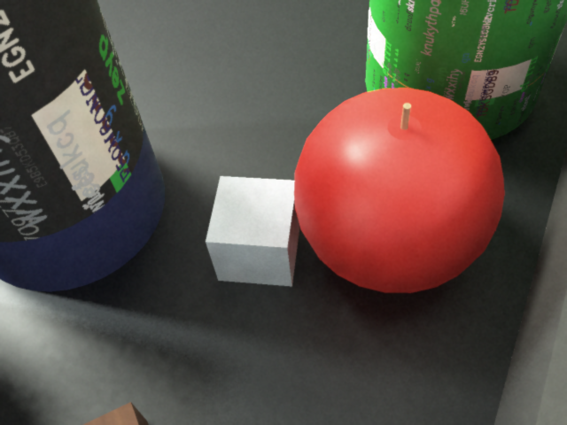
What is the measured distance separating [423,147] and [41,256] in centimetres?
14.8

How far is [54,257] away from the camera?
0.245m

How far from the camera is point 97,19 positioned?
0.208m

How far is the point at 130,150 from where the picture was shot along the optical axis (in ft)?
0.795

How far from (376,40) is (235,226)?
104 millimetres

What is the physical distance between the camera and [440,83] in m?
0.259

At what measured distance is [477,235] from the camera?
0.699 ft

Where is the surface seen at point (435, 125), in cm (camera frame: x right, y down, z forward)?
(5.0, -2.9, 21.1)

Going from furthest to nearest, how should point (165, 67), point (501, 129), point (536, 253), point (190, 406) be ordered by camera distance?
point (165, 67) → point (501, 129) → point (536, 253) → point (190, 406)

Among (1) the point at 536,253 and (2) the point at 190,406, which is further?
(1) the point at 536,253

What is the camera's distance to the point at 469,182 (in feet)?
0.675

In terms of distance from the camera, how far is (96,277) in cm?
26.5

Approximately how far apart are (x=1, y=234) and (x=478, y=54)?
190 millimetres

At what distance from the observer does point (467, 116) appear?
22.1 centimetres

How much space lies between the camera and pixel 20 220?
22.2 centimetres

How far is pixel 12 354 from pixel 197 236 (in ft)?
0.285

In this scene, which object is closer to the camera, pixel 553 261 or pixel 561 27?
pixel 553 261

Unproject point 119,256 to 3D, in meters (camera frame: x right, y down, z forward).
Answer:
(-0.069, 0.018, 0.265)

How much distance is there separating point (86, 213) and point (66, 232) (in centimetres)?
1.1

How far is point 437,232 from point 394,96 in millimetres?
51

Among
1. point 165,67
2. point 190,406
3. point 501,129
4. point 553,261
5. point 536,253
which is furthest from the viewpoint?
point 165,67

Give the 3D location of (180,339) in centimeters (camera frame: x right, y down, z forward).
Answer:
(-4.1, 5.0, 25.0)

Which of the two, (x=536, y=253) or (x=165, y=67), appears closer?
(x=536, y=253)
